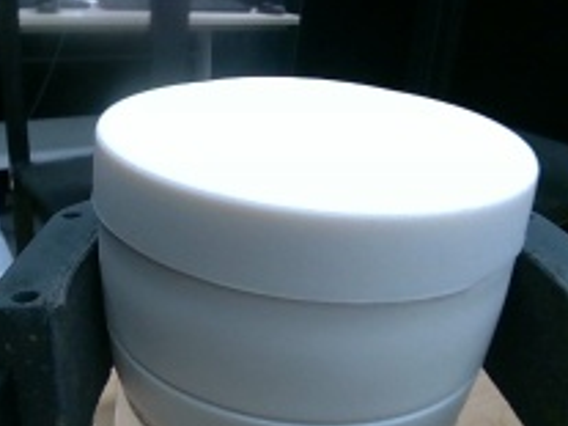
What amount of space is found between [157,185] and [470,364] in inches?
1.69

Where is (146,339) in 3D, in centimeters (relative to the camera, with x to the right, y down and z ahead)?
(-1.6, 1.5, 6.9)

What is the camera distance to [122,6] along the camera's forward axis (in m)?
1.465

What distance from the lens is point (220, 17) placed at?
1.442 metres

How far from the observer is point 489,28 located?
1.318 meters

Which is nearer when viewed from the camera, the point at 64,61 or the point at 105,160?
the point at 105,160

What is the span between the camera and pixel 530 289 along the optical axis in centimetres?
8.1

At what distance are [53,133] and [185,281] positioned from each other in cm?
173.6

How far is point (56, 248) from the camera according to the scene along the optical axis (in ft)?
0.258

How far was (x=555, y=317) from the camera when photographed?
0.076 m

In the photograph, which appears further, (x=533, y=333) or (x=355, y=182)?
(x=533, y=333)

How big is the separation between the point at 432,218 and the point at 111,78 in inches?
72.66

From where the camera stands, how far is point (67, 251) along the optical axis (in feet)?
0.255

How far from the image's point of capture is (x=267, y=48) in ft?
6.710

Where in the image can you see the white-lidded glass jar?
[308, 289]

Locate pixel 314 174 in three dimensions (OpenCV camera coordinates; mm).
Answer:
(3, -4, 62)

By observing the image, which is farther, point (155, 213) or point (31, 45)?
point (31, 45)
